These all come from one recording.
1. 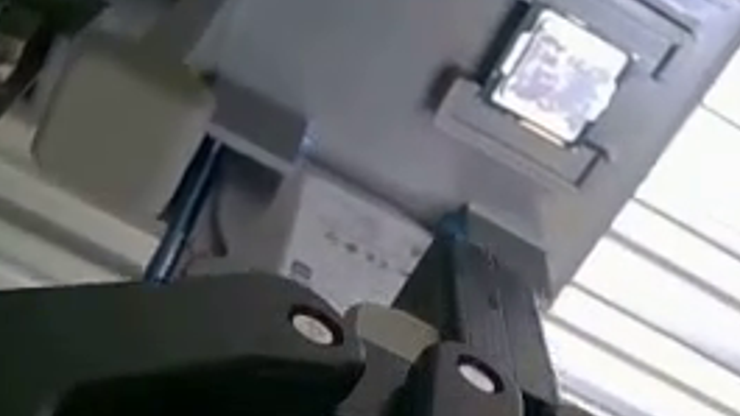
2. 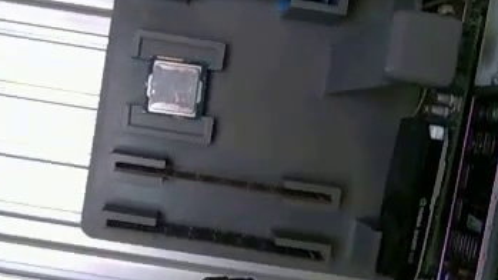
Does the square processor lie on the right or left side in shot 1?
Right
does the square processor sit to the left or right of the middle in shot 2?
Left
